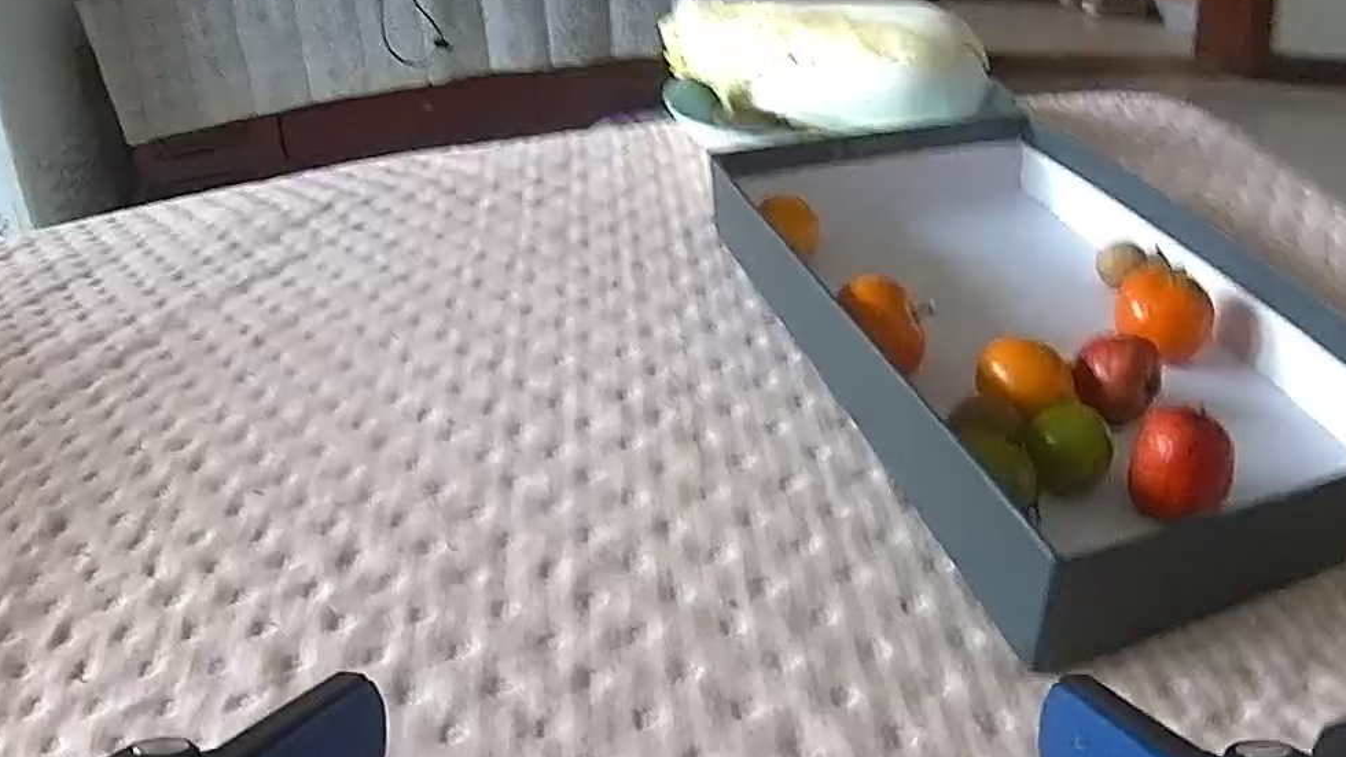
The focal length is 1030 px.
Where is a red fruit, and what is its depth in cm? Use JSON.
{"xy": [1181, 455], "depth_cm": 28.3}
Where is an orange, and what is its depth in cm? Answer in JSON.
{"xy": [1021, 374], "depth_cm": 32.5}
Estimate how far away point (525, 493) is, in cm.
33.4
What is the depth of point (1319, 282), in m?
0.432
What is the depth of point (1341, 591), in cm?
26.7
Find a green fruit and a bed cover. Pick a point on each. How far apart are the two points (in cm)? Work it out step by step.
Green fruit: at (1066, 443), depth ≈ 30.3 cm
Bed cover: at (471, 430), depth ≈ 36.7 cm
Offset in the image plane ≈ 19.7 cm
Depth offset = 36.7 - 30.3 = 6.4 cm
Total distance = √(offset in the image plane² + depth offset²) = √(19.7² + 6.4²) = 20.7 cm
